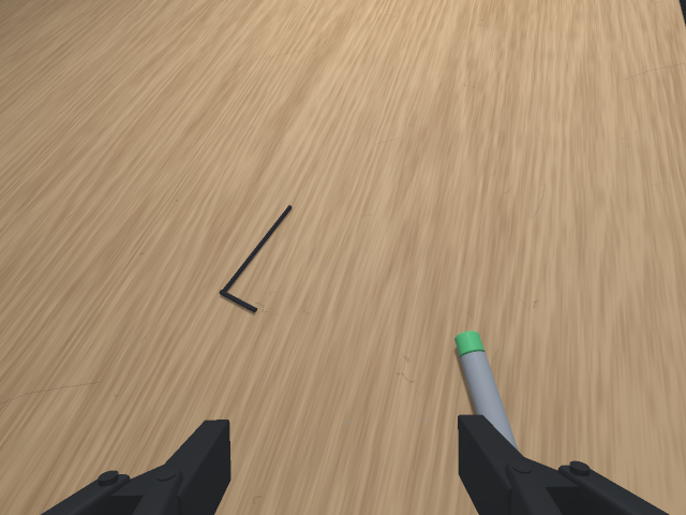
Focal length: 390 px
how far forward along the tool axis is the marker relative to the finger tips
Answer:
3.6cm
For a student exercise: find the displacement, in the gripper frame, from the fingertips to the hex key.
Answer:
left: 6.0cm, then up: 6.3cm, then forward: 10.7cm
how far till the fingertips are even with point <10, 262>
Answer:
14.3cm
Is point <272, 240> less than 20cm from where the fingers end?
Answer:
yes
Let me know the depth of point <627, 430>.
Answer:
16.7cm
In the image from the wrist camera, what shift lines the gripper up on the marker?
Answer:
right: 6.3cm, then up: 1.1cm
